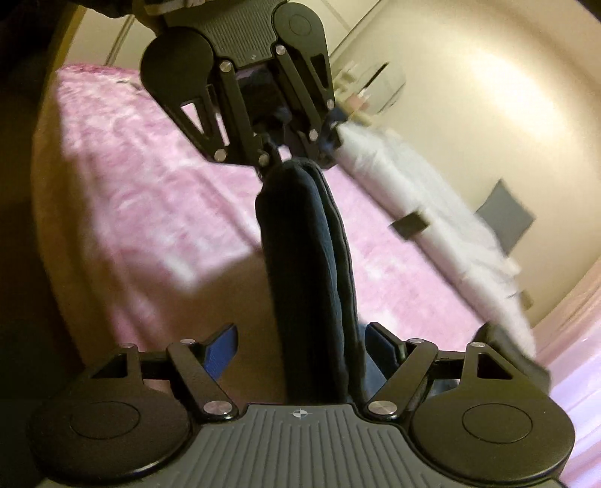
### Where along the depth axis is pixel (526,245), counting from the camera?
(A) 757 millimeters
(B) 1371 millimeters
B

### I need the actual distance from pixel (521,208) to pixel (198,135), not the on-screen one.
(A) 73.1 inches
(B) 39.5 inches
A

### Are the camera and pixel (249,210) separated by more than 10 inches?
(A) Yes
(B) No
A

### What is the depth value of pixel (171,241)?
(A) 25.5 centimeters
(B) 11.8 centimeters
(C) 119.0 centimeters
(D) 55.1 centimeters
A

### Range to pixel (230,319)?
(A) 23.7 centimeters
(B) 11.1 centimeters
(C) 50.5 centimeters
A

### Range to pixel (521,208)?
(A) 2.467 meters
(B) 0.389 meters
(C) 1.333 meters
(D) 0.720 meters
C

